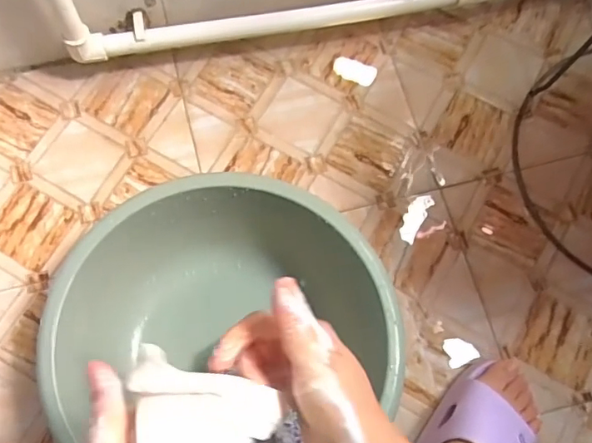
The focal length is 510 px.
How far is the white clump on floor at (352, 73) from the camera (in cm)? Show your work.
Opposite edges: (332, 63), (375, 78)
Real span ≈ 6.2 cm
Span in the image = sqrt((375 - 332)^2 + (78 - 63)^2) = 46 px
Distance from the camera = focal length * real span / span in the image = 510 * 6.2 / 46 = 68.7 cm
